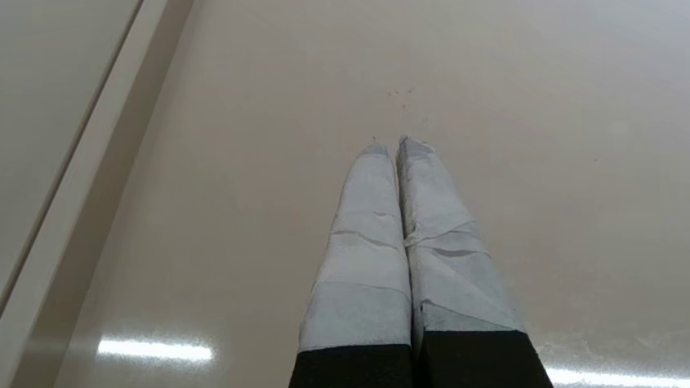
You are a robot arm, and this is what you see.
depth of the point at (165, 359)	223 mm
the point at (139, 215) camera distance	266 mm
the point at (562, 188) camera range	274 mm
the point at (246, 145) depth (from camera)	292 mm
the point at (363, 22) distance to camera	353 mm
